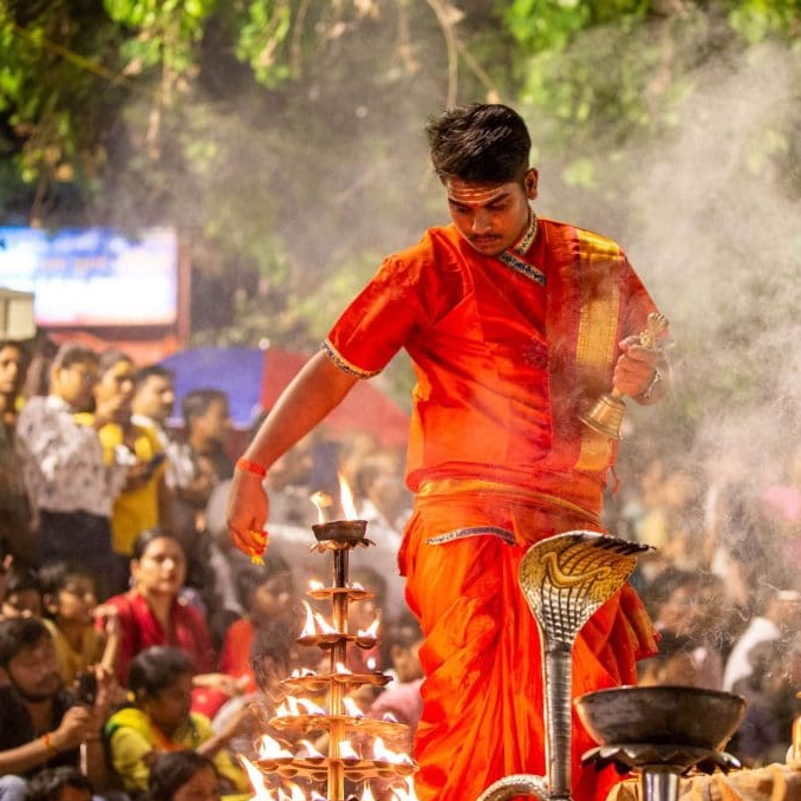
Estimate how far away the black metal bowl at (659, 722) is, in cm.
554.4
